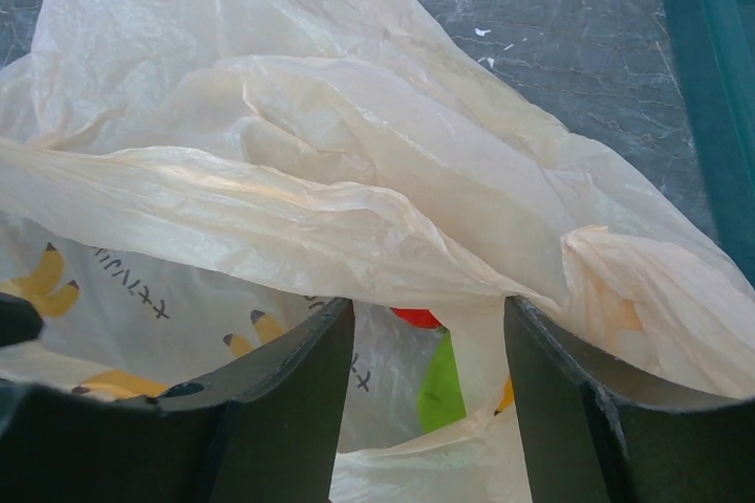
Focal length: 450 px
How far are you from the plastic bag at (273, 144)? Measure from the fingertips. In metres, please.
~0.075 meters
